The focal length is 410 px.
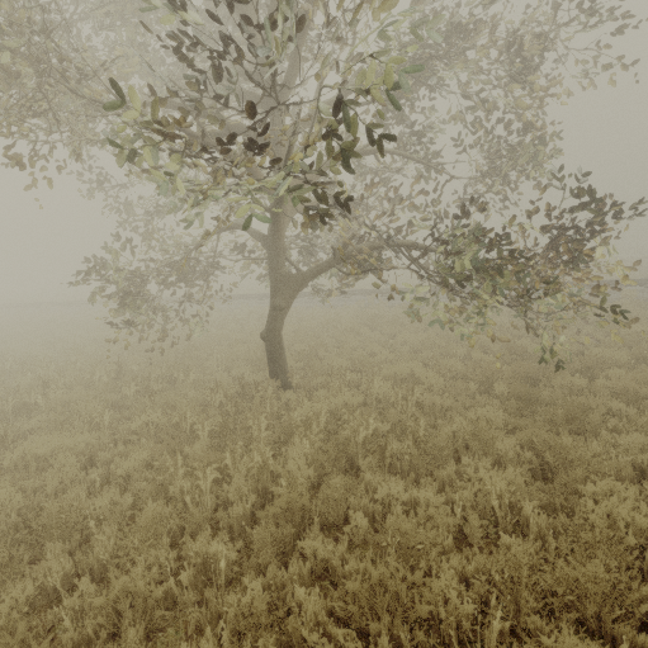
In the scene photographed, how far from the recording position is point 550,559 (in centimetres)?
375

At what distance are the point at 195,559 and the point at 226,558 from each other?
1.09 feet

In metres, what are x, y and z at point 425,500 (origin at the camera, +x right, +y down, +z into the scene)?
(1.22, 2.14, 5.13)

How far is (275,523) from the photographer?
15.2 feet

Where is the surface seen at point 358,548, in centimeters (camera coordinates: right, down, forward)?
(34, 235, 439)

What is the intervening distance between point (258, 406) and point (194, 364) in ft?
16.2

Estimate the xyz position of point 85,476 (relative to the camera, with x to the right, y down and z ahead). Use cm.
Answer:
(-364, 232, 609)

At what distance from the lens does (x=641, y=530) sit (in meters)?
4.71

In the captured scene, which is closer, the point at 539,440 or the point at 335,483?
the point at 335,483

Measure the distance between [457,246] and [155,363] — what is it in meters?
9.45

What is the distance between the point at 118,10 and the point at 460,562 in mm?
11561

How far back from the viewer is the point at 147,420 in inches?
300

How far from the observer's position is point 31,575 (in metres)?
4.20

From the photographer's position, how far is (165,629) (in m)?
3.84

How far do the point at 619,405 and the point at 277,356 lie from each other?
637 centimetres

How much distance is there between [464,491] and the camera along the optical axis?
5.05 meters

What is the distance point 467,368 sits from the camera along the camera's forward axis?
33.5 ft

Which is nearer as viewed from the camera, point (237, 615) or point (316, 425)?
point (237, 615)

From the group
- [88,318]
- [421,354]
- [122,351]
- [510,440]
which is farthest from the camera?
[88,318]

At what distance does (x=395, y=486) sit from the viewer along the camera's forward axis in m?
5.28

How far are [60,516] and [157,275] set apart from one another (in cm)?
795

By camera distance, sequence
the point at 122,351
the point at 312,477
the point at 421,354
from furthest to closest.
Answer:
the point at 122,351 > the point at 421,354 > the point at 312,477

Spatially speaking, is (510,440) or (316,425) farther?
(316,425)
